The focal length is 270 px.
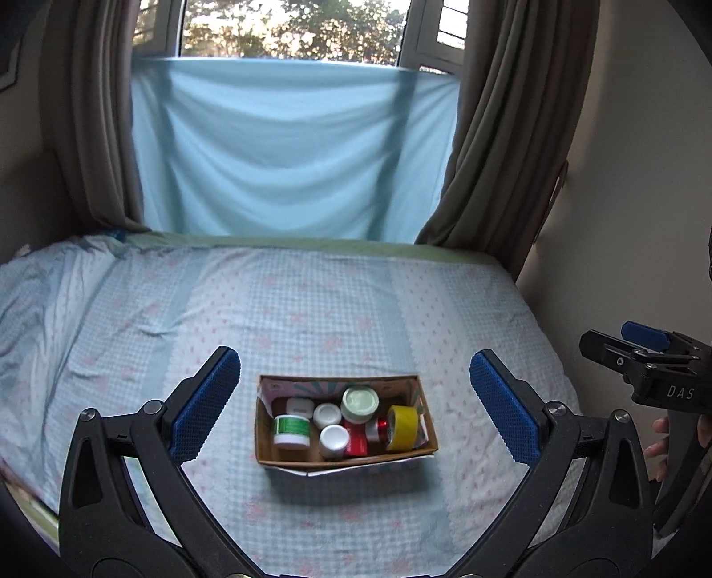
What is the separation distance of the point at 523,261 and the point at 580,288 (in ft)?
1.06

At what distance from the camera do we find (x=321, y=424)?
0.46 meters

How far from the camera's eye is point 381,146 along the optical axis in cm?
95.7

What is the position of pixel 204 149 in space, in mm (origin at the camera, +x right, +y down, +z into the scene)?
(-590, -476, 864)

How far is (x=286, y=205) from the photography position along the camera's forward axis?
107.3 centimetres

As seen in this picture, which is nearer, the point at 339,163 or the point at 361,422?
the point at 361,422

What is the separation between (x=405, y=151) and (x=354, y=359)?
785mm

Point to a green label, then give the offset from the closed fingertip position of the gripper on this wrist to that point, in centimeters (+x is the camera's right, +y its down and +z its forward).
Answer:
(292, 430), offset (-11.4, 24.5, 28.7)

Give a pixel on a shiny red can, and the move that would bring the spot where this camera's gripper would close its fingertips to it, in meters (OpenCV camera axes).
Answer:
(378, 430), offset (0.041, 0.266, 0.327)

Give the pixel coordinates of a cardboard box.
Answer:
[342,463]

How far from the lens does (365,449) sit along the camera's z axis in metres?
0.44

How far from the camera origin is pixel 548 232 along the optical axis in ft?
3.01

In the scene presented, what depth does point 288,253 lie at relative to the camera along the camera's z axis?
85.8 cm

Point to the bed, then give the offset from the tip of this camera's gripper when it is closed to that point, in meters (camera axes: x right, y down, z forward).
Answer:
[312, 303], offset (-0.121, 0.048, 0.605)

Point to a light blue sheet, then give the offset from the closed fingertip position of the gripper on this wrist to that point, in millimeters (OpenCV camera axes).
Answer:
[289,147], offset (-250, -497, 788)

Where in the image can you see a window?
[289,26]

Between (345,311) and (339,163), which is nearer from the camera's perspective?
(345,311)

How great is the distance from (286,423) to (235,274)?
0.49 m

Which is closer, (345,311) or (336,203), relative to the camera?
(345,311)

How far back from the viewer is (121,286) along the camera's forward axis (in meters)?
0.64

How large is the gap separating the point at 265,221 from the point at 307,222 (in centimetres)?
18.1

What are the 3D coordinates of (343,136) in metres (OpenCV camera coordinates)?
(-0.049, -0.498, 0.916)

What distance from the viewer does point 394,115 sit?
87.8 centimetres
